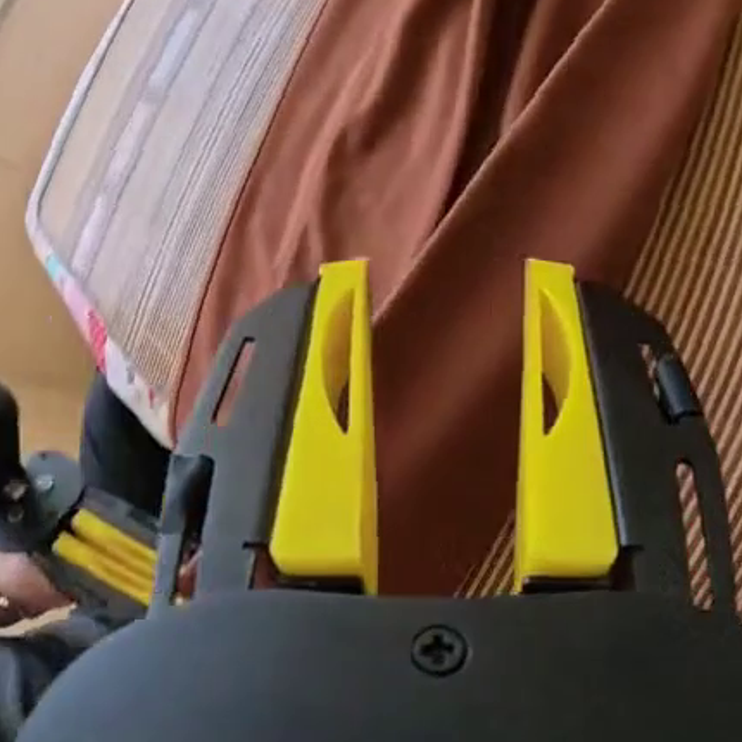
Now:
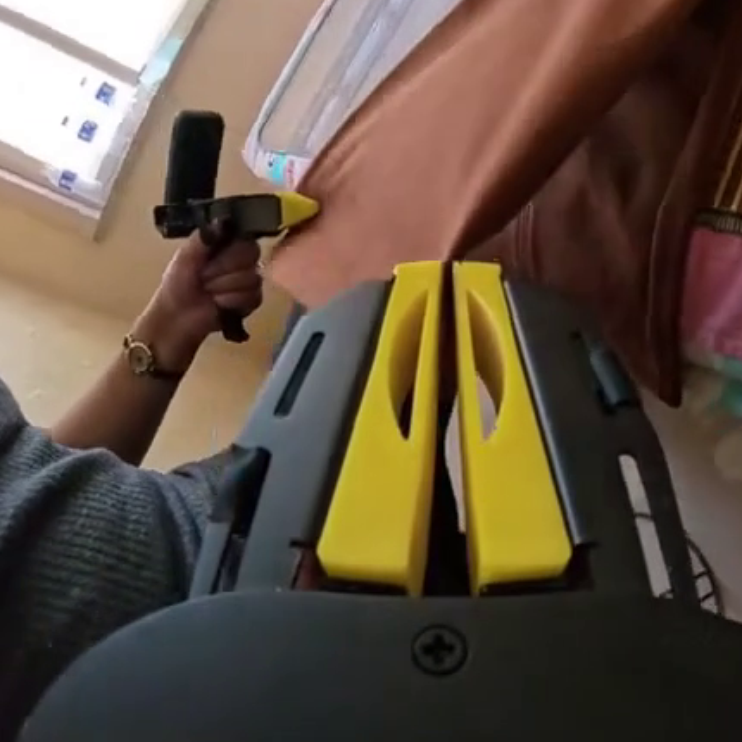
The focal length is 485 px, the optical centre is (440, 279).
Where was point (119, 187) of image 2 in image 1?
out of view
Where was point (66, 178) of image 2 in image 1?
out of view
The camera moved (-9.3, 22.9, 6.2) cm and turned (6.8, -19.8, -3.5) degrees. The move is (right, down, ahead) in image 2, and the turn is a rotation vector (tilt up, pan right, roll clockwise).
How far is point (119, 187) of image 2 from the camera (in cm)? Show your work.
Match in image 1: out of view, so can't triangulate
Depth ≈ 129.1 cm
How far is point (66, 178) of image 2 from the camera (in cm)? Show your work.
Match in image 1: out of view, so can't triangulate
Depth ≈ 124.6 cm
